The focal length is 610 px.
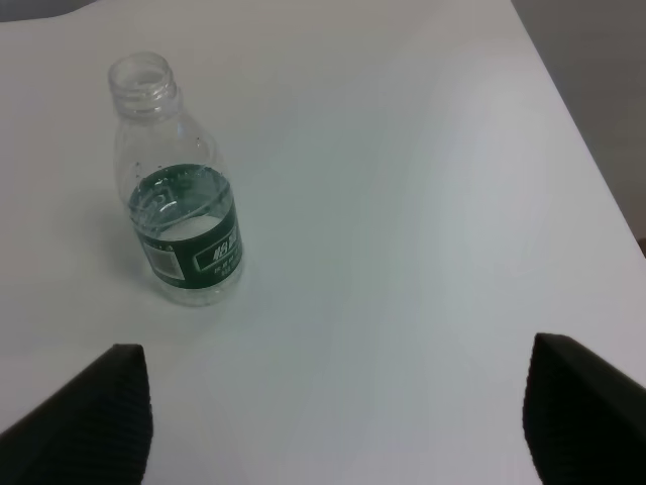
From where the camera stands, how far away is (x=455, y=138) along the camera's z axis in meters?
0.479

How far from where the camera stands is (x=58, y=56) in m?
0.552

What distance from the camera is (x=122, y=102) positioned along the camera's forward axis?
28.4 centimetres

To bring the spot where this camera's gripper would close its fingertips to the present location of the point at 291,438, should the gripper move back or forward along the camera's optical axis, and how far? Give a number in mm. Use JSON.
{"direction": "forward", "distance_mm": 218}

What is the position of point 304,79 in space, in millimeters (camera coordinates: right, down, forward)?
(-14, -144, 526)

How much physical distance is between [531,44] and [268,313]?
13.92 inches

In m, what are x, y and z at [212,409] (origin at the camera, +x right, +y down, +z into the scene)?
(-0.062, 0.093, 0.348)

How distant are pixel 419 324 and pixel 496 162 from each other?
15.7 centimetres

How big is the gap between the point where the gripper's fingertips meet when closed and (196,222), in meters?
0.229

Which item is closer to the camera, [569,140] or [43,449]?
[43,449]

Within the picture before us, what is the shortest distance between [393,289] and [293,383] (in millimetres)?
90

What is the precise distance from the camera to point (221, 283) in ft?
1.245

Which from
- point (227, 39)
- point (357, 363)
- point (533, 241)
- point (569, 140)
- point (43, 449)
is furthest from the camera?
point (227, 39)

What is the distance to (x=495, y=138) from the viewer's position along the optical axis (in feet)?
1.565

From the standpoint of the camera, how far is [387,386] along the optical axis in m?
0.355

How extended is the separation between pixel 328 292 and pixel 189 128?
5.59 inches

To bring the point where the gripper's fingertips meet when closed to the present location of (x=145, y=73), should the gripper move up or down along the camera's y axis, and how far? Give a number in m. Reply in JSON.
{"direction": "up", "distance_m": 0.111}

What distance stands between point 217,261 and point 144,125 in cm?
9.9

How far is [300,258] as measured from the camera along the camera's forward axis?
411 mm

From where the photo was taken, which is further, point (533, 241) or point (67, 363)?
point (533, 241)

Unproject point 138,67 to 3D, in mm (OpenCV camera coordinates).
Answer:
(-84, -83, 284)

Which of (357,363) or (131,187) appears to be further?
(357,363)

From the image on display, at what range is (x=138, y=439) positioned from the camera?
11.1 cm

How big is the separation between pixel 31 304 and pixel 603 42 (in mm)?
700

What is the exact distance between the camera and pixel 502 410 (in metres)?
0.345

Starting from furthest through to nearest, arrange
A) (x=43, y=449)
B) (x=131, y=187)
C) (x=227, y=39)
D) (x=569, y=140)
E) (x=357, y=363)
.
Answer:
1. (x=227, y=39)
2. (x=569, y=140)
3. (x=357, y=363)
4. (x=131, y=187)
5. (x=43, y=449)

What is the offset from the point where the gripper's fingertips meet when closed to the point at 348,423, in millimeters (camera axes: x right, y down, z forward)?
(11, 69, 222)
